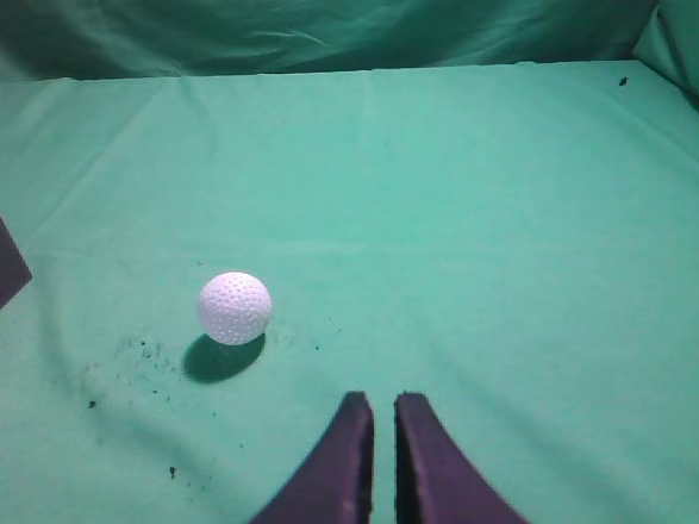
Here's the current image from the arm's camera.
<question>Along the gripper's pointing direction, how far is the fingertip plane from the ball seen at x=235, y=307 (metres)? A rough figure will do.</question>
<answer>0.17 m.</answer>
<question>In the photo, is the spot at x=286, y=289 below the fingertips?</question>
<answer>No.</answer>
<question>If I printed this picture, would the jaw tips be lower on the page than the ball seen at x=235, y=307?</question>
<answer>Yes.</answer>
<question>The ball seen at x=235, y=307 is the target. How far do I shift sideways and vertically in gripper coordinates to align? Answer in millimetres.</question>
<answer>Left: 72 mm, then down: 75 mm.</answer>
